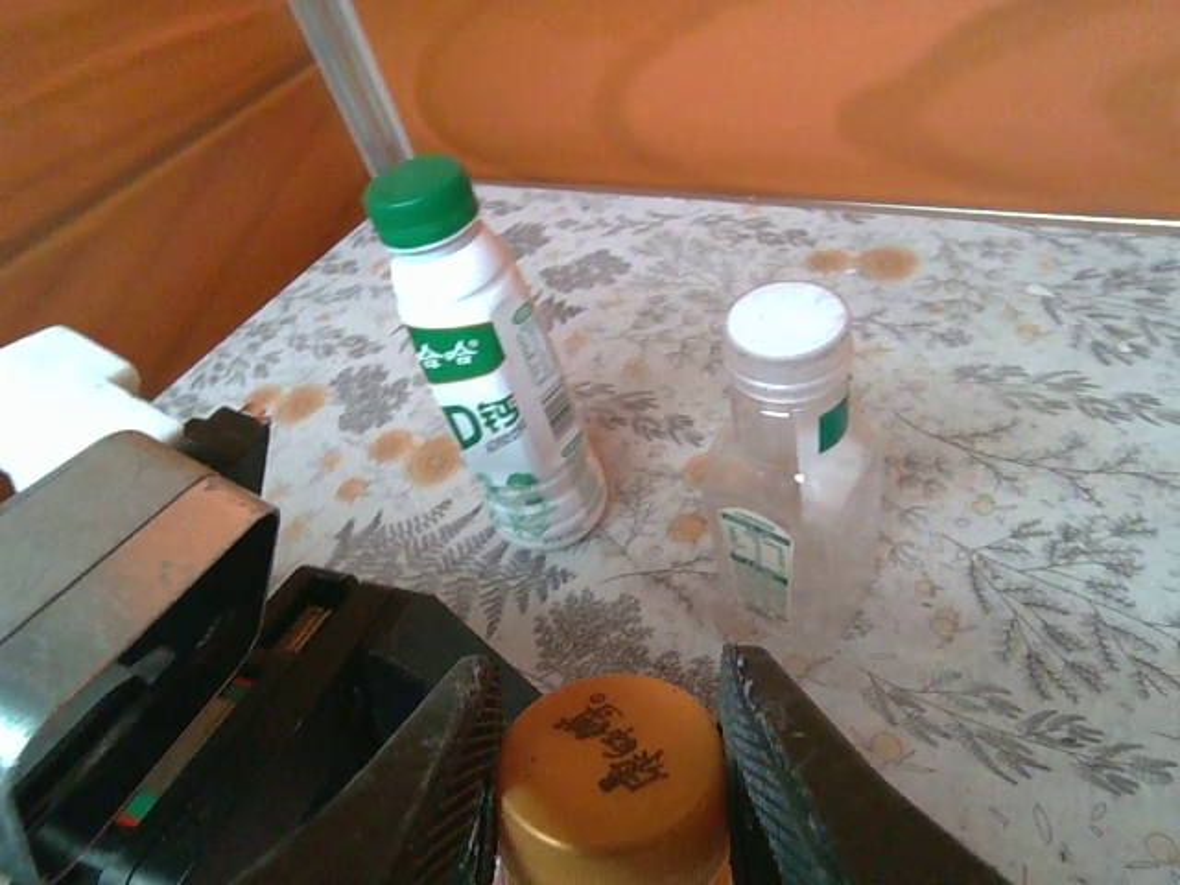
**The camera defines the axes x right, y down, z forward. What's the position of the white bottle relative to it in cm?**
(-4.1, -1.8, 30.9)

